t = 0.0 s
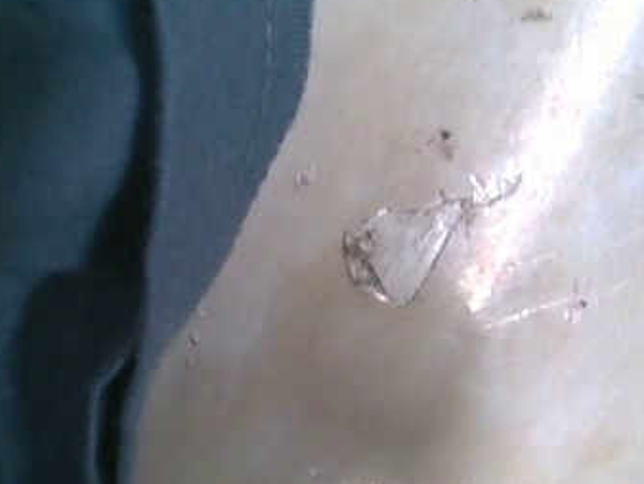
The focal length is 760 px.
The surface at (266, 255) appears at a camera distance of 101 millimeters.
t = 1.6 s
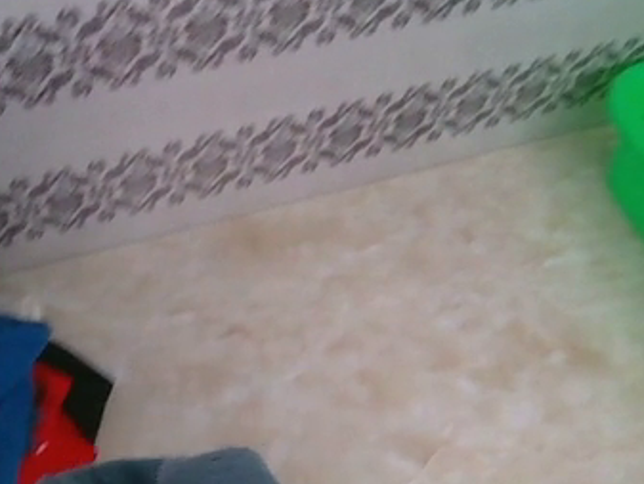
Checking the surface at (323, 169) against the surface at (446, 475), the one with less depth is the surface at (446, 475).
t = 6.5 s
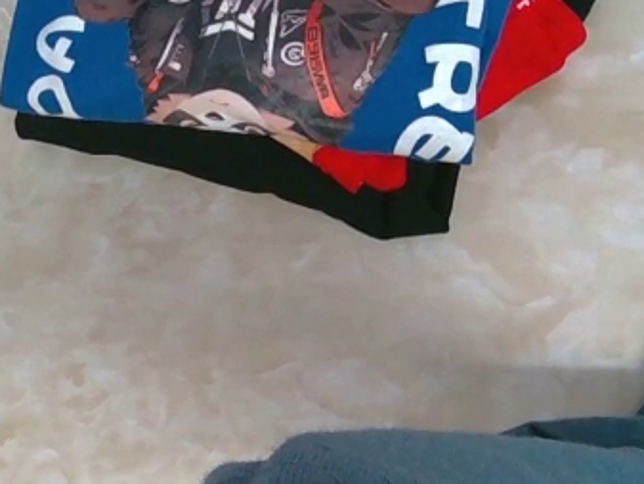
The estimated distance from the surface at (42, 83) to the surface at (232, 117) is 106 millimeters.
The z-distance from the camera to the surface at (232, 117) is 344 millimeters.
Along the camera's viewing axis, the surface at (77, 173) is 445 millimeters out.
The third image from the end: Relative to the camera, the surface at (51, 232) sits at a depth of 74 millimeters.
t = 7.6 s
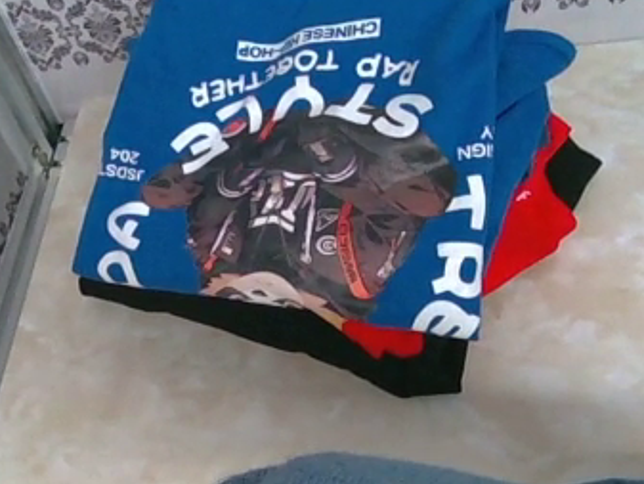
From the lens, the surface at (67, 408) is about 472 millimeters away.
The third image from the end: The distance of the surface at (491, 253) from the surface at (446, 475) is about 210 millimeters.
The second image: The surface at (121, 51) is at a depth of 492 millimeters.
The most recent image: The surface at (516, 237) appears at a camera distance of 475 millimeters.
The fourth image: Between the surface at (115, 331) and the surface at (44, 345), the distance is 52 millimeters.
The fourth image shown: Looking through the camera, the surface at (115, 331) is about 505 millimeters away.
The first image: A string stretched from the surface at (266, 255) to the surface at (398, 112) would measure 25 millimeters.
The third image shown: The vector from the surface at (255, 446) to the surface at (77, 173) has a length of 203 millimeters.
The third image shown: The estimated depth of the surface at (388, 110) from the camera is 332 millimeters.
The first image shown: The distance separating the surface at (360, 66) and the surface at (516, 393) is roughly 52 millimeters.
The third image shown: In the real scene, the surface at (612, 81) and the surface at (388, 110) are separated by 167 millimeters, point to point.
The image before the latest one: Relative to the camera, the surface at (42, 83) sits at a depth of 369 millimeters.
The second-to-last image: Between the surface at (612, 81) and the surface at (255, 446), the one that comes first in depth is the surface at (255, 446).
